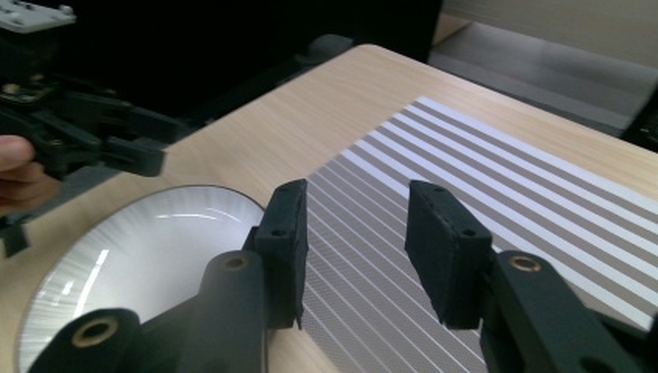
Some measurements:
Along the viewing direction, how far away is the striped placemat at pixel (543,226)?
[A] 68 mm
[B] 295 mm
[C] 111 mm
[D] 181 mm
[B] 295 mm
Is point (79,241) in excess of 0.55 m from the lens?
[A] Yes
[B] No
[B] No
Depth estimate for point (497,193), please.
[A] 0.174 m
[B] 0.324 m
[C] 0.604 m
[B] 0.324 m
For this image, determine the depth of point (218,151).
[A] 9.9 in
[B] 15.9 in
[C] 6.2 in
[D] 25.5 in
[B] 15.9 in
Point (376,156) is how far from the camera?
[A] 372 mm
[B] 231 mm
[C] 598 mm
[A] 372 mm
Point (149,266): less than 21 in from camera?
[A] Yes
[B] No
[A] Yes
